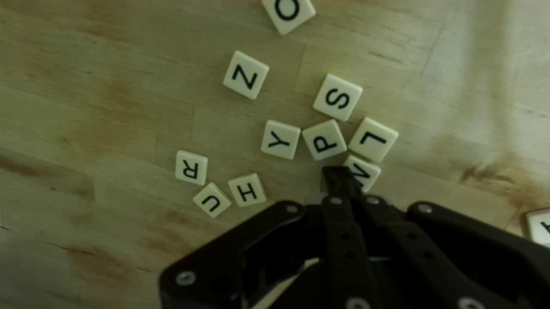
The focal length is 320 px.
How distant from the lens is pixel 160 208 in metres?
0.213

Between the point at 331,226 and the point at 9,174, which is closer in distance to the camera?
the point at 331,226

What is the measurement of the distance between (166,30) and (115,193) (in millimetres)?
118

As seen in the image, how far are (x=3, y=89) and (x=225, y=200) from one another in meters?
0.156

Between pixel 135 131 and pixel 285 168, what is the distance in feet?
0.306

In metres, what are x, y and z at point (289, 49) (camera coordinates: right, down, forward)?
(0.006, -0.052, 0.153)

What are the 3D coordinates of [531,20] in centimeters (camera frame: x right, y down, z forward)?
(10.4, -5.6, 13.0)

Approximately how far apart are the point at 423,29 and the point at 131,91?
155 mm

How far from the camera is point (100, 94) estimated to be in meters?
0.185

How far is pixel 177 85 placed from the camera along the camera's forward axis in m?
0.173

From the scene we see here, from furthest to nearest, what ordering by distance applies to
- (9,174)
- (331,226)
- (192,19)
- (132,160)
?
1. (9,174)
2. (132,160)
3. (192,19)
4. (331,226)

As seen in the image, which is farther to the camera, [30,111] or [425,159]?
[30,111]

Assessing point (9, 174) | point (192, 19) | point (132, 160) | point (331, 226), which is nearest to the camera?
point (331, 226)

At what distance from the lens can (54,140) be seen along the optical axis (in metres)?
0.207

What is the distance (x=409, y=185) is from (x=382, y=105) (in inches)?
1.87

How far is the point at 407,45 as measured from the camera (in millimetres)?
143

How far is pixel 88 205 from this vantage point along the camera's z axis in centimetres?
22.5

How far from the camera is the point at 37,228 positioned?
9.72 inches

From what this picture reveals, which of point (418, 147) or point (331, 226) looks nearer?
point (331, 226)

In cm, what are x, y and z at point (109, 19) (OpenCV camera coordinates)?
(-8.8, -7.2, 16.5)

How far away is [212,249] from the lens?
97mm

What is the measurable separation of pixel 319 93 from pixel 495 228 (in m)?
0.091

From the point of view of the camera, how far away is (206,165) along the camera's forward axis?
19.1 cm
